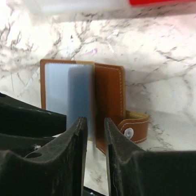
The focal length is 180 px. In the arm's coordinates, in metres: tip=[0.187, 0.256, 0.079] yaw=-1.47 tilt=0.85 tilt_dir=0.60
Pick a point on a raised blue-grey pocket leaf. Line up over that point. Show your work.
Raised blue-grey pocket leaf: pixel (79, 92)
Where the gripper would land: (110, 114)
Offset right in the picture ≈ -0.030 m
Offset up in the picture ≈ 0.021 m
Picture right, in the arm's axes = (cos(yaw), sin(yaw)) = (cos(-1.47), sin(-1.47)) = (0.101, -0.995)
Picture up, in the arm's axes = (-sin(yaw), cos(yaw)) = (0.995, 0.101)
Move = offset right × picture right + offset up × picture up = -0.030 × (0.101, -0.995) + 0.021 × (0.995, 0.101) = (0.018, 0.032) m
Target = tip + move = (0.187, 0.256) + (0.018, 0.032) = (0.205, 0.288) m
Distance to move = √(0.018² + 0.032²) = 0.037 m
Already lined up (within 0.02 m)? 0.037 ≥ 0.02, so no
